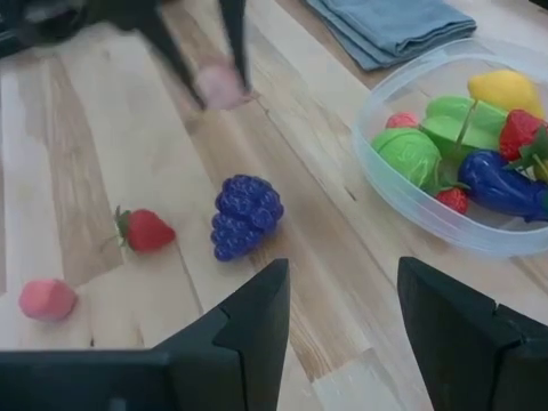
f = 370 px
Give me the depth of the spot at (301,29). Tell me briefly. The spot at (301,29) sits 0.441 m from the camera.
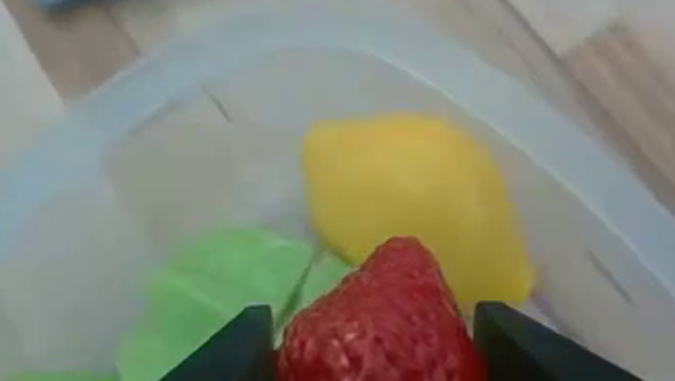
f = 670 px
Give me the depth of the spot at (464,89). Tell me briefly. The spot at (464,89) sits 0.157 m from the camera.
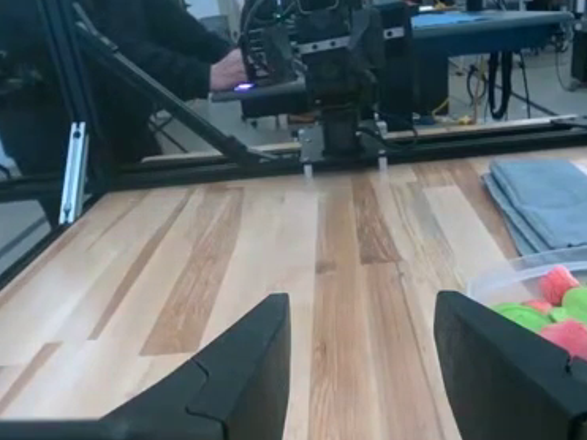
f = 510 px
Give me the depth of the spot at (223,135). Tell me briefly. The spot at (223,135) sits 0.748 m from the camera.
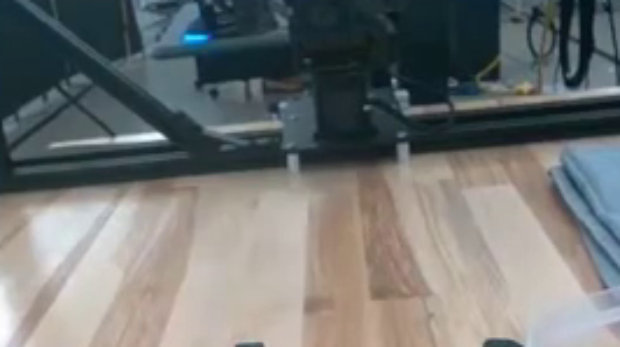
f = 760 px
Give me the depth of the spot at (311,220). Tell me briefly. The spot at (311,220) sits 0.622 m from the camera.
